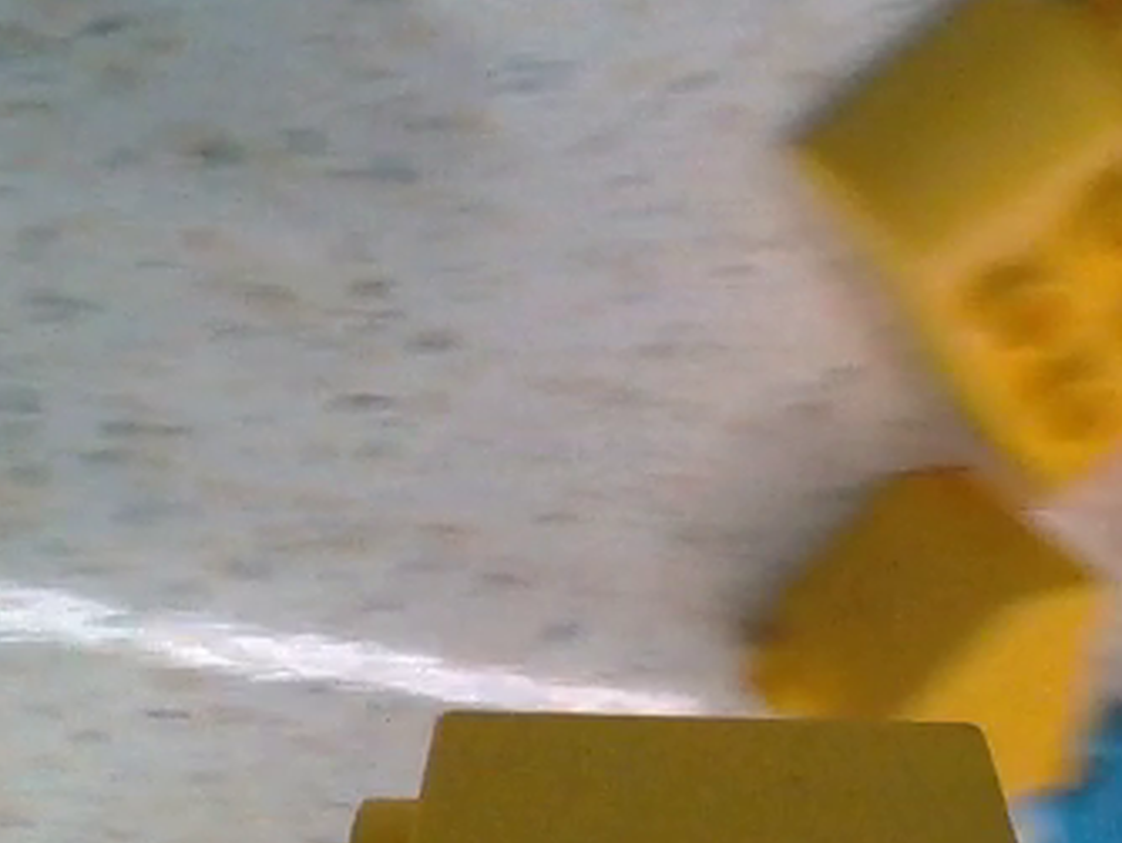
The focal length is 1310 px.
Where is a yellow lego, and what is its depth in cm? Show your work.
Position in the image: (938, 612)
Opposite edges: (808, 568), (1089, 670)
Apparent span = sqrt((1089 - 808)^2 + (670 - 568)^2) = 299 px
True span ≈ 3.8 cm
Distance from the camera = focal length * true span / apparent span = 1310 * 3.8 / 299 = 16.6 cm
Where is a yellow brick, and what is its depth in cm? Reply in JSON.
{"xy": [1006, 169], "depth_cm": 14.2}
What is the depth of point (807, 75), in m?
0.146
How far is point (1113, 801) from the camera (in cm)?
21.0
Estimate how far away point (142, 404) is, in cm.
13.6
